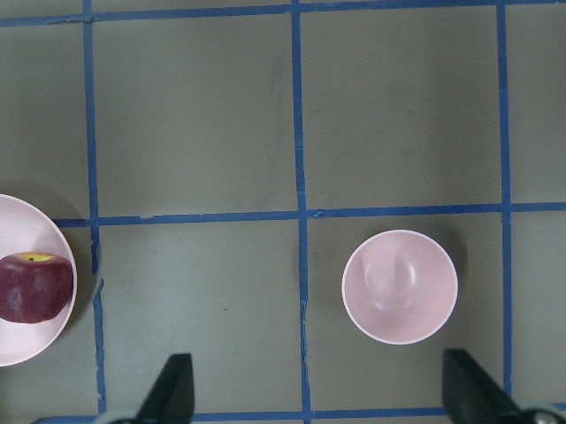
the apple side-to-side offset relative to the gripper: 26.1 cm left.
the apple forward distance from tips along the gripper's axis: 24.3 cm.
